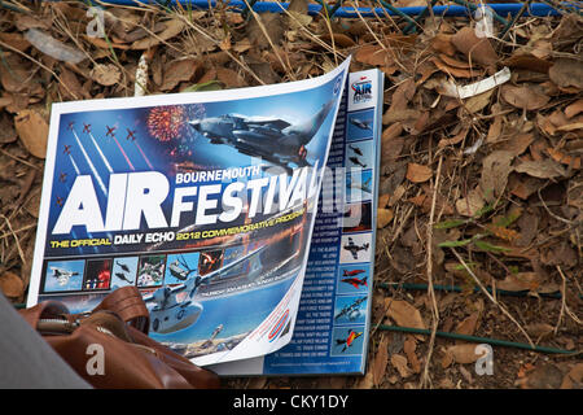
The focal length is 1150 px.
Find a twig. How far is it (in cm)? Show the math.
Location: (430, 279)
Edges: (425, 385), (441, 157)
Size in pixels = √((441 - 425)² + (385 - 157)²) = 229 px
Actual size ≈ 17.8 cm
Distance = focal length × actual size / size in pixels = 1150 × 17.8 / 229 = 89.4 cm
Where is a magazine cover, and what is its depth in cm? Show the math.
Location: (188, 210)
Edges: (35, 257), (323, 169)
Size in pixels = √((323 - 35)² + (257 - 169)²) = 301 px
Actual size ≈ 25.8 cm
Distance = focal length × actual size / size in pixels = 1150 × 25.8 / 301 = 98.6 cm
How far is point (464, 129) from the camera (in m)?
0.956
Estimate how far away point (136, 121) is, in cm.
103.5
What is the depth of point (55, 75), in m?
1.088
